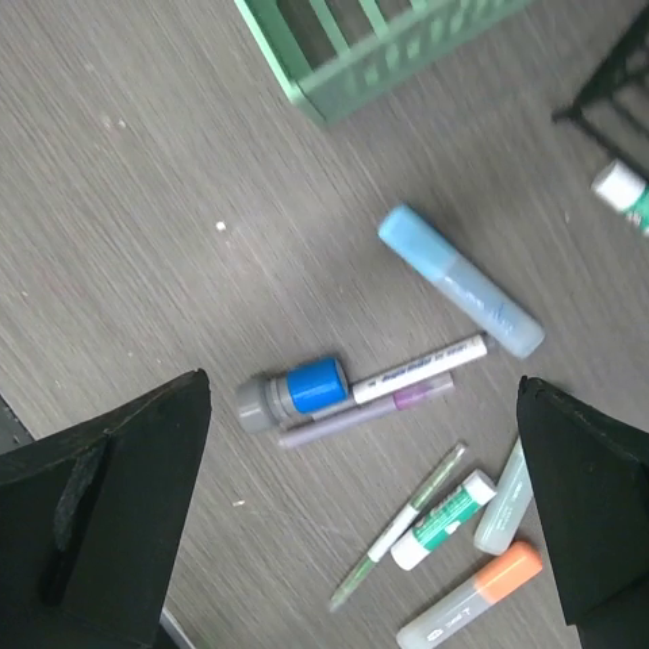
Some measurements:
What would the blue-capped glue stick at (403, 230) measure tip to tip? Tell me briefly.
11.7 cm end to end.
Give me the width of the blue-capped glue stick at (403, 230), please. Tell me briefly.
Close to 2.2 cm.
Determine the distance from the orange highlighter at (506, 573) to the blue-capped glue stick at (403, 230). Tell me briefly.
It comes to 23.5 cm.
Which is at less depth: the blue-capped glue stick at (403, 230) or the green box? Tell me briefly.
The green box is the nearer one.
